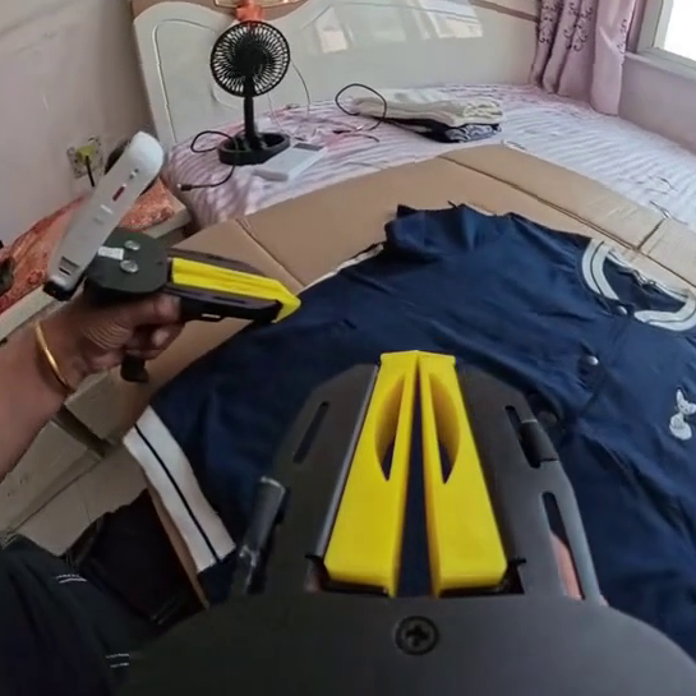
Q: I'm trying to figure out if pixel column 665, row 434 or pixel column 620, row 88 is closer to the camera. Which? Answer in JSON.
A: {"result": "pixel column 665, row 434"}
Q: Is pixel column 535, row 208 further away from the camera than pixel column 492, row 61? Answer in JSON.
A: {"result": false}
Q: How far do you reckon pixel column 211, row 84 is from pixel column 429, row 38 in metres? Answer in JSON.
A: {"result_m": 1.50}
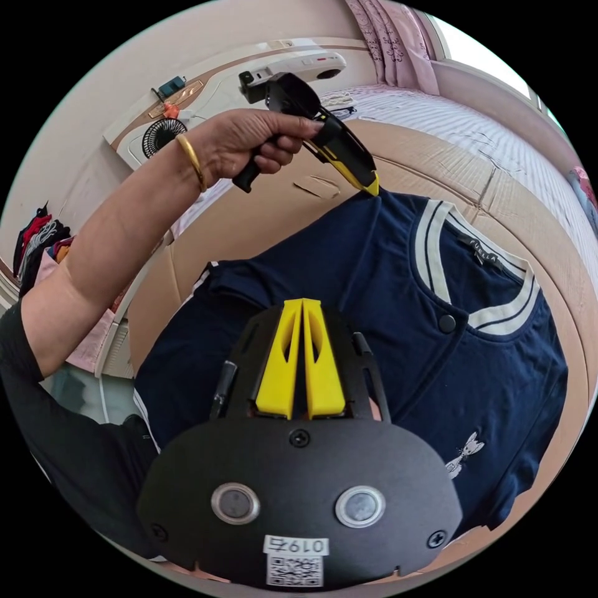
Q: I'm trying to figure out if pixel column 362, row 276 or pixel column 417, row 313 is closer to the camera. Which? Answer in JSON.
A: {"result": "pixel column 417, row 313"}
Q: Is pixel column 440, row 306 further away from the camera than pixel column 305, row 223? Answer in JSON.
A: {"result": false}
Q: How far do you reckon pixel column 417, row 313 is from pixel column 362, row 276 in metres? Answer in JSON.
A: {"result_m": 0.11}
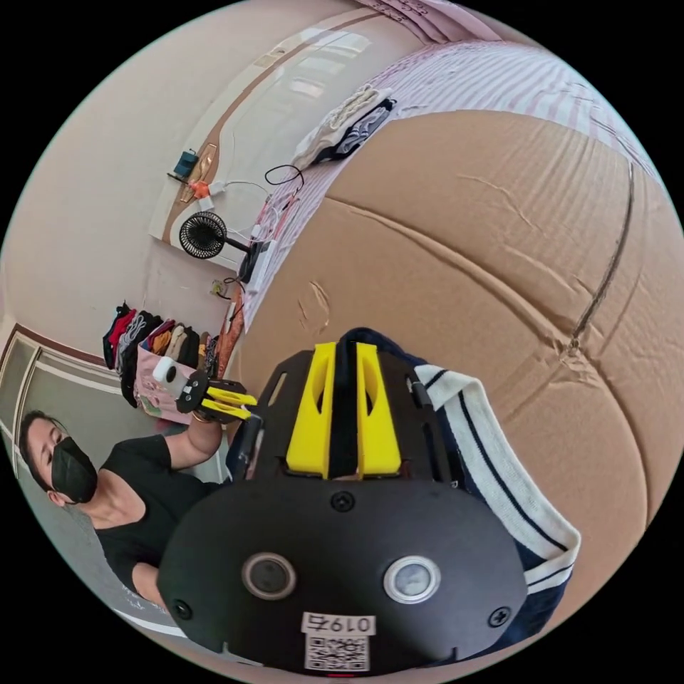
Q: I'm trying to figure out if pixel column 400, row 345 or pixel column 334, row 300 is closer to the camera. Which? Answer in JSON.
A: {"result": "pixel column 400, row 345"}
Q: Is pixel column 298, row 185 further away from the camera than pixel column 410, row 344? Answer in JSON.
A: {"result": true}
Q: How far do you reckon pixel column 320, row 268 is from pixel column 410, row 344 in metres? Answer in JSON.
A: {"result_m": 0.34}
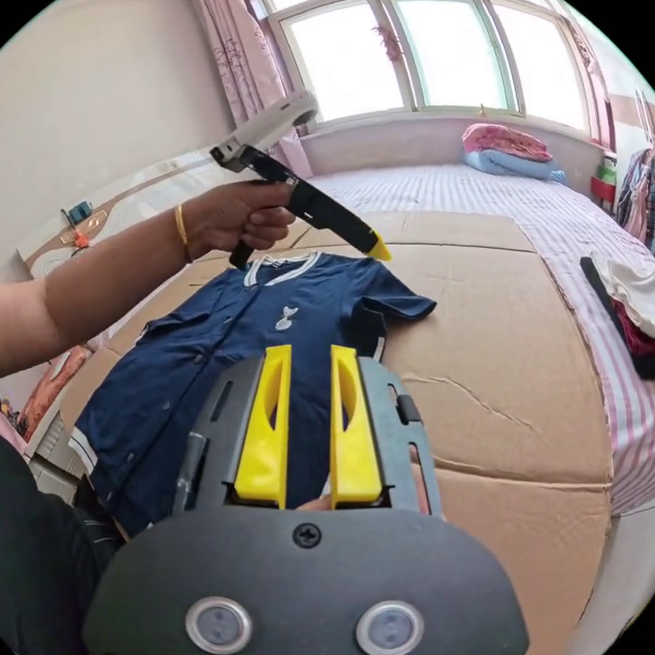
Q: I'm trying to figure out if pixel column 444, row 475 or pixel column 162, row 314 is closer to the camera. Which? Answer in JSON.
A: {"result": "pixel column 444, row 475"}
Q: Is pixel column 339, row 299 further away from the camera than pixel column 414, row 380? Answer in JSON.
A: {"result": true}
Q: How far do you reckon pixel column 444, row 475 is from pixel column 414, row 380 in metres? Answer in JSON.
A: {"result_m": 0.19}
